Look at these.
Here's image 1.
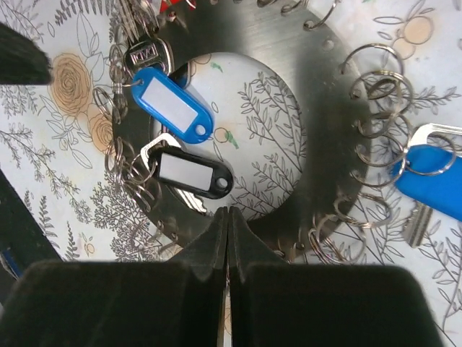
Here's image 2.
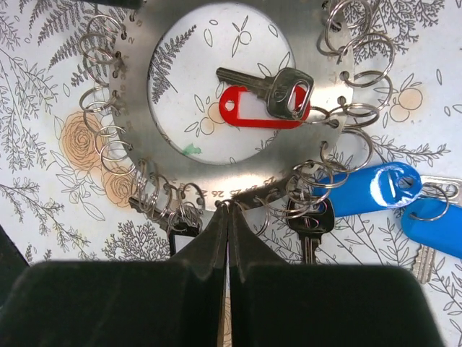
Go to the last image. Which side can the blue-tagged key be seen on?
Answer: right
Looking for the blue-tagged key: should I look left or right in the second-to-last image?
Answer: left
